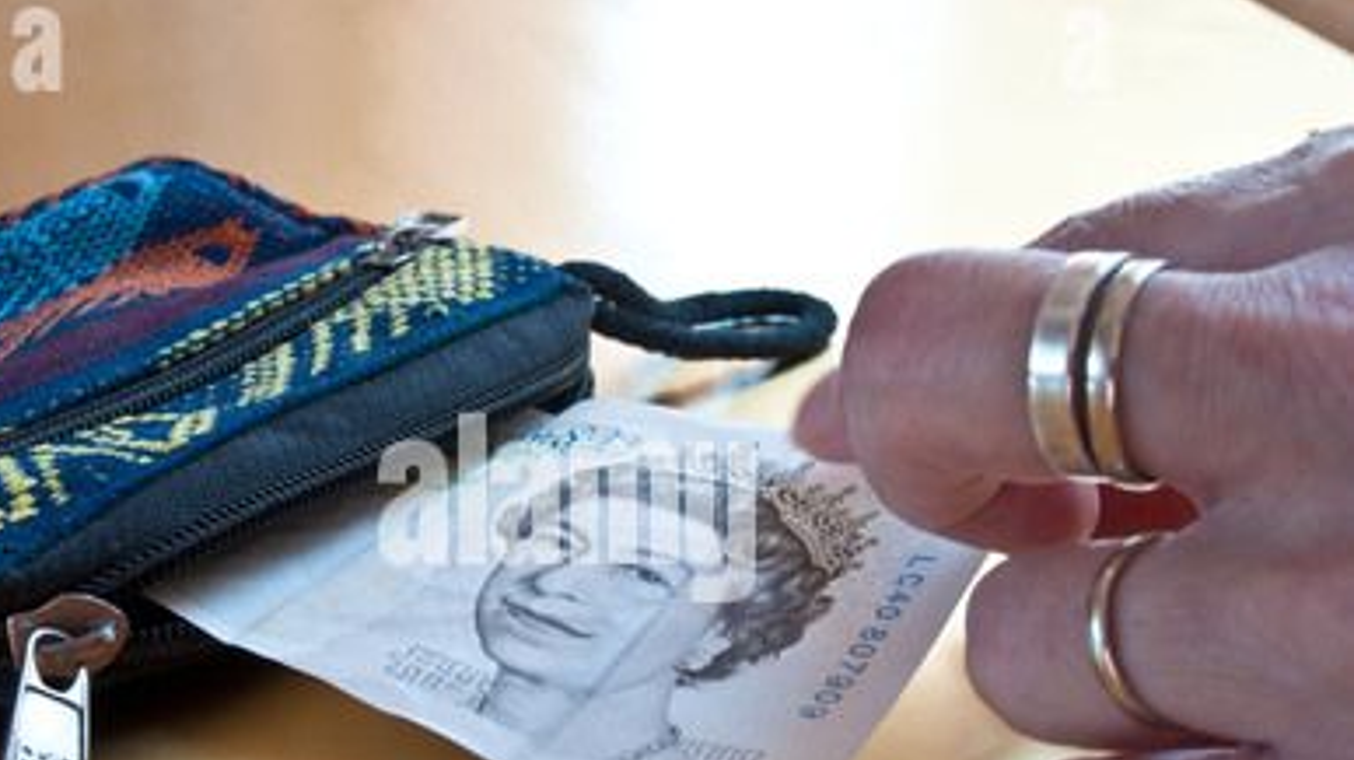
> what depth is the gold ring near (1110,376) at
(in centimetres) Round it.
About 21 centimetres.
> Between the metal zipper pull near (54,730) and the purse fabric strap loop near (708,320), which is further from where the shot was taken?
The purse fabric strap loop.
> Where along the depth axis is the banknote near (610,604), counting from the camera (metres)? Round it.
About 0.27 metres.
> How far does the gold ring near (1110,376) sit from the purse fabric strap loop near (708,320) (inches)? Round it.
About 5 inches.
